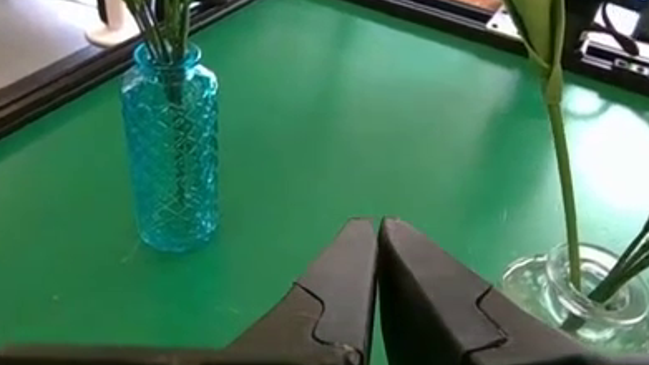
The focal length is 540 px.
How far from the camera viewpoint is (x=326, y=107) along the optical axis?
20.14 inches

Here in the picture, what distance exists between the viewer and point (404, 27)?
676 mm

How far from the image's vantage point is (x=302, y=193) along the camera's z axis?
0.42 meters

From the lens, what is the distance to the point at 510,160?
0.49 meters

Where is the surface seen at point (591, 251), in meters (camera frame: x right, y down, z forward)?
(0.128, 0.033, 0.262)

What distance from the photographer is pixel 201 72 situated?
0.29m

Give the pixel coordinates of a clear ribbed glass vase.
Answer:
(571, 296)

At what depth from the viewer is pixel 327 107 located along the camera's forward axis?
512mm

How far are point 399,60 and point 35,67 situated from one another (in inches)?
78.58

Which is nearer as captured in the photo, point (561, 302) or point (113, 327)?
point (561, 302)

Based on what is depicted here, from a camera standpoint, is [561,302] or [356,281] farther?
[561,302]

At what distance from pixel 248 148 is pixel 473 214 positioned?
190 mm

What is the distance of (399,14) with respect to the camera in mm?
695

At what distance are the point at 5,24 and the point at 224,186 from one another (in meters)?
2.49

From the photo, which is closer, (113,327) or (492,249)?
(113,327)

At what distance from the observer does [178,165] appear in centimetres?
30.1

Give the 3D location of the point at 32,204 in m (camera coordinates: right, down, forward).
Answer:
(-0.203, 0.015, 0.369)

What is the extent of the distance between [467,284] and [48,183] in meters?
0.38
